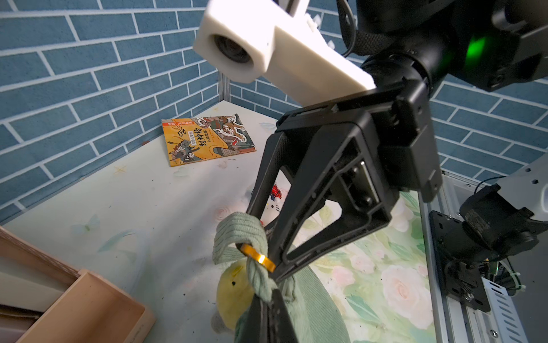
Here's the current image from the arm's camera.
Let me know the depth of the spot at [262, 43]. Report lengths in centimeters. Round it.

The depth is 8 centimeters.

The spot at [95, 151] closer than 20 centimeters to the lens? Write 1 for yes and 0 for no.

0

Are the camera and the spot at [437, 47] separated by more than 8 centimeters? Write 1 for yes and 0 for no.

1

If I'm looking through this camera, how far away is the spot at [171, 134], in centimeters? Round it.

Looks like 52 centimeters.

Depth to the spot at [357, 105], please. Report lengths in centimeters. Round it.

The camera is 10 centimeters from the spot at [357, 105].

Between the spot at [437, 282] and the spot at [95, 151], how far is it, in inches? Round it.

approx 30 inches

